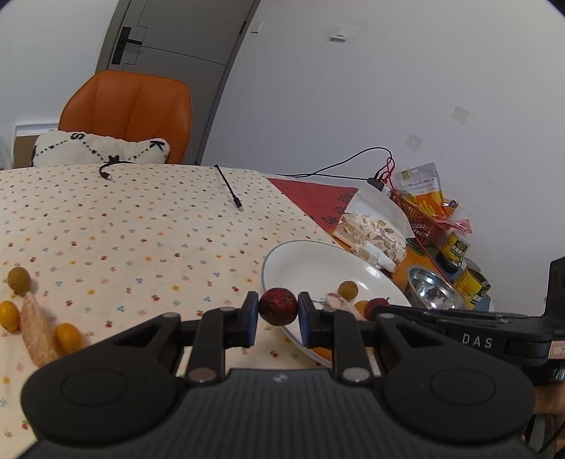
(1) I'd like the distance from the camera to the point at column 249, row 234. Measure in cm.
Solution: 38.8 cm
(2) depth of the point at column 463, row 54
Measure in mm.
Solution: 571 mm
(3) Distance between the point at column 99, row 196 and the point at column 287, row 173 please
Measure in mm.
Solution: 988 mm
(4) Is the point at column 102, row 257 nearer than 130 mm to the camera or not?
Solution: nope
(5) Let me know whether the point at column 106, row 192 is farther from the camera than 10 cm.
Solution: yep
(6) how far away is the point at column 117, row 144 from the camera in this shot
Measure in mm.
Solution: 663 mm
